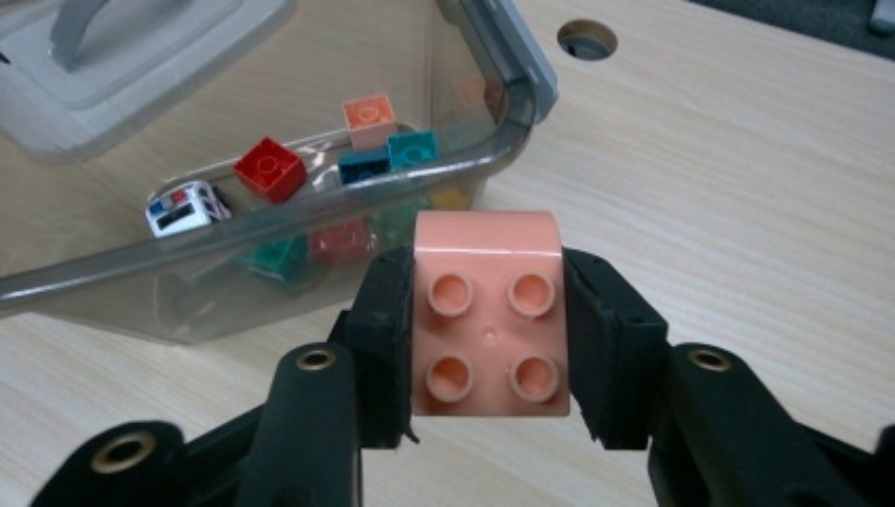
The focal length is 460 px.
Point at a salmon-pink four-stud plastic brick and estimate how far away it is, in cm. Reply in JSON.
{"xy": [488, 347], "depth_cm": 9.7}
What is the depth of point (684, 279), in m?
0.285
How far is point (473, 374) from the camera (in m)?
0.096
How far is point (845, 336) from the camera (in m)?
0.269
